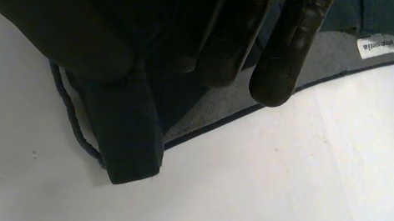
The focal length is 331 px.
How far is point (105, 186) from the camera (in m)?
0.143
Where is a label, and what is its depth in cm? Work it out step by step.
Pixel: (379, 47)
Opposite edges: (375, 34), (380, 55)
Size in pixels = √((380 − 375)² + (55 − 34)²) = 22 px
Physical size ≈ 1.9 cm
Distance = focal length × physical size ÷ size in pixels = 331 × 1.9 ÷ 22 = 28.6 cm
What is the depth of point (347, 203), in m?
0.230
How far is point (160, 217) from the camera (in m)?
0.154
